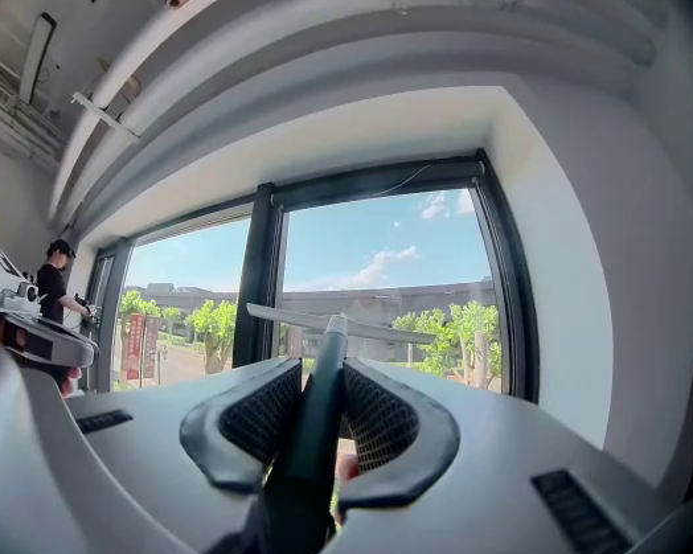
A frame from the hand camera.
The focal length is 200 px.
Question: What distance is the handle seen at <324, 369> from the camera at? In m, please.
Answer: Approximately 0.115 m.

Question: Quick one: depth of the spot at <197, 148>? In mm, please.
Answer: The depth is 616 mm.

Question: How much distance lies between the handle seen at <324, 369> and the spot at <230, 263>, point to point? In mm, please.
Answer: ~980 mm

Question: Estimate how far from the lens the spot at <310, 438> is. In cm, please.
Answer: 7.3 cm, roughly.

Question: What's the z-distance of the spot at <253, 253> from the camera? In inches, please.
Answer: About 28.4 in from the camera.

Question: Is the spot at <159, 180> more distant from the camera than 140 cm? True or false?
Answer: false

